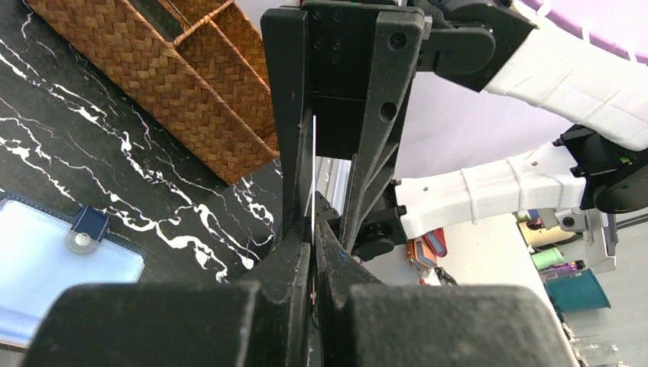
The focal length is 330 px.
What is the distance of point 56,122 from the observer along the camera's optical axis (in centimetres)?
26.6

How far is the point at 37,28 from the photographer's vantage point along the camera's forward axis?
28.4 cm

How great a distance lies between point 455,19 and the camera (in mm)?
219

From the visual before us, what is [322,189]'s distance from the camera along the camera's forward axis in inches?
23.25

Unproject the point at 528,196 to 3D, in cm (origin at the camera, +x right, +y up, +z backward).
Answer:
(23.3, -1.1, -36.3)

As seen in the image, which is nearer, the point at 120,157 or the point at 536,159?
the point at 120,157

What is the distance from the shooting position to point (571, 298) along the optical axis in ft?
6.976

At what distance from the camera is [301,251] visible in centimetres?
10.4

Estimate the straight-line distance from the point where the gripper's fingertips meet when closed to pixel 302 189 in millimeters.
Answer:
36

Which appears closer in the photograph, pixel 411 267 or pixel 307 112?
pixel 307 112

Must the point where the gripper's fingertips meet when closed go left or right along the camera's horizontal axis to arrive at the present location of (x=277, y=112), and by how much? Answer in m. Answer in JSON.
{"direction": "left", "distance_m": 0.019}

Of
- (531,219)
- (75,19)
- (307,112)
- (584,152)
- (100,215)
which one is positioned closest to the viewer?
(307,112)

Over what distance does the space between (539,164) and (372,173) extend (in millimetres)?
287

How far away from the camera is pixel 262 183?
457 mm

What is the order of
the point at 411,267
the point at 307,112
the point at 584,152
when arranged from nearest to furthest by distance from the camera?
1. the point at 307,112
2. the point at 584,152
3. the point at 411,267

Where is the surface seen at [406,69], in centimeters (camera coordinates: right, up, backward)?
(4.0, 5.3, -14.9)

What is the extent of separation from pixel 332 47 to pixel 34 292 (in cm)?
23.1

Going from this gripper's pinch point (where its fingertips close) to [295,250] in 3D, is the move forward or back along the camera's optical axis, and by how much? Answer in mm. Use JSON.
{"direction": "back", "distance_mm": 47}

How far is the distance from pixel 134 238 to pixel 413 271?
653 mm

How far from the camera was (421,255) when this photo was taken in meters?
0.777

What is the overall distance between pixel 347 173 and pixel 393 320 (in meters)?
0.678

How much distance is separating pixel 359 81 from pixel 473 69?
102 millimetres

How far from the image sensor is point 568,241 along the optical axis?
8.064 ft

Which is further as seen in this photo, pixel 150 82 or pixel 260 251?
pixel 260 251

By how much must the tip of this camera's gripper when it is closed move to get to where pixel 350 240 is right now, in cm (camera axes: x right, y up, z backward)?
(1.9, -1.0, -2.3)

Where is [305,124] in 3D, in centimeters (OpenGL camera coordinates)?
(-0.7, 3.4, -17.8)

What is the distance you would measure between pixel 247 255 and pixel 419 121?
0.451 metres
